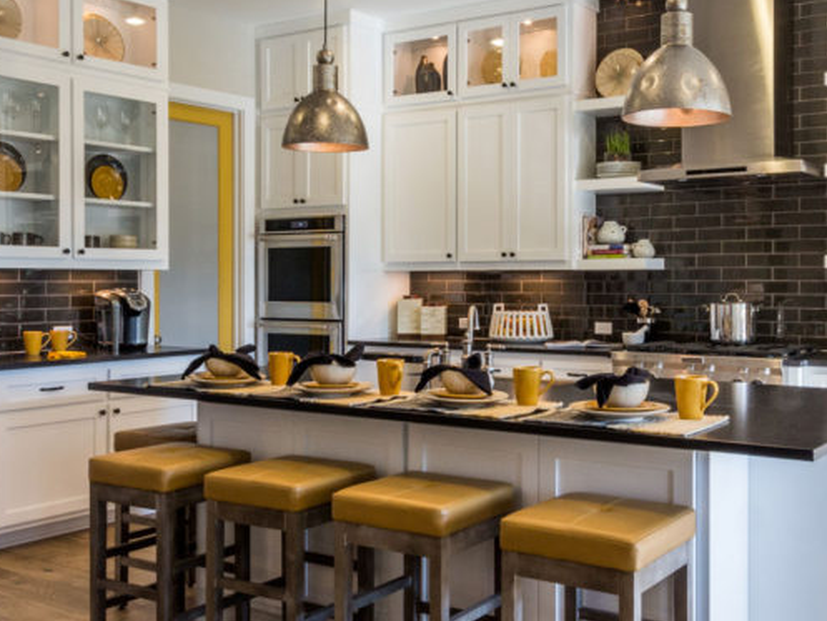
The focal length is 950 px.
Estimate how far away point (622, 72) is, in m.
5.547
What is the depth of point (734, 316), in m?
5.043
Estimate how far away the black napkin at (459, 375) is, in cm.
290.0
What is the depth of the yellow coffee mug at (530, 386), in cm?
280.3
